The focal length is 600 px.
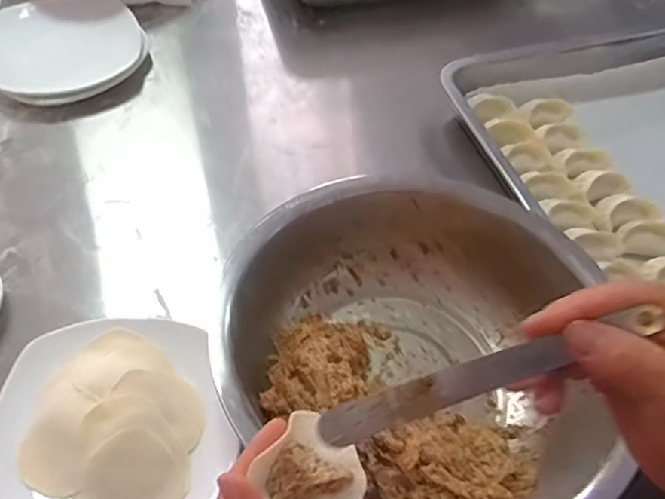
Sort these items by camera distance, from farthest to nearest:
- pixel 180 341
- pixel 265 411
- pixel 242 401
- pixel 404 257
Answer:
pixel 404 257 > pixel 180 341 > pixel 265 411 > pixel 242 401

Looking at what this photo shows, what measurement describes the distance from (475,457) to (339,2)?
57.5 cm

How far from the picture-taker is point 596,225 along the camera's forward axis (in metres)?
0.601

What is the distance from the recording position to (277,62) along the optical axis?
0.714 metres

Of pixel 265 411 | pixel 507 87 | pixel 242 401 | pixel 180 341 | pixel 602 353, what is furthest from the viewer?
pixel 507 87

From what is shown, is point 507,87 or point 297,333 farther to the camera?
point 507,87

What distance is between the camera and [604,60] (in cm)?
72.6

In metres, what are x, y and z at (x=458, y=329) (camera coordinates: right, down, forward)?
(0.101, 0.068, 0.524)

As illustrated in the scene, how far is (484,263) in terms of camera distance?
0.522 m

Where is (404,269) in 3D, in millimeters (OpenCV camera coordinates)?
(59, 19, 541)

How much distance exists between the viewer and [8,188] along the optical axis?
0.561 meters

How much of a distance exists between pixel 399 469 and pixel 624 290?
187mm

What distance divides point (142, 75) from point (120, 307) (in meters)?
0.313

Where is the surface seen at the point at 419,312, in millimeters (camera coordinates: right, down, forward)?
(70, 55, 531)

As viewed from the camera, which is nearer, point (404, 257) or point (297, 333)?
point (297, 333)

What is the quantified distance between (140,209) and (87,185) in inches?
2.55

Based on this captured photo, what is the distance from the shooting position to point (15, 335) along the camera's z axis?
46.9cm

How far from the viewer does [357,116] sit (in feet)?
2.279

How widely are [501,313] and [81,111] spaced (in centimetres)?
47.7

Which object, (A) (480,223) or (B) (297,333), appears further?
(A) (480,223)

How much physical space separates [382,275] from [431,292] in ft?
0.143

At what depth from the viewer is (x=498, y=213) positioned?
501mm

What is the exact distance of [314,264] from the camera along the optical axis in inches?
20.28
